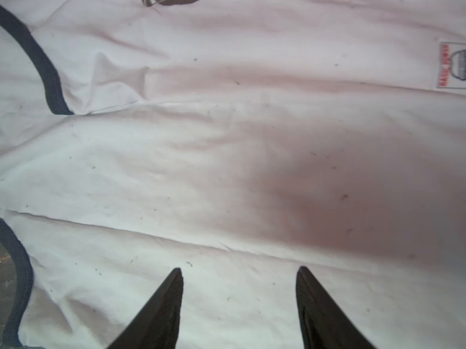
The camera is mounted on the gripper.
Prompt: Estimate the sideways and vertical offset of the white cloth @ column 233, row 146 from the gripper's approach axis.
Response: Left: 0.001 m, then up: 0.022 m.

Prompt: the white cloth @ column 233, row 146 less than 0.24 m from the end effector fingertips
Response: Yes.

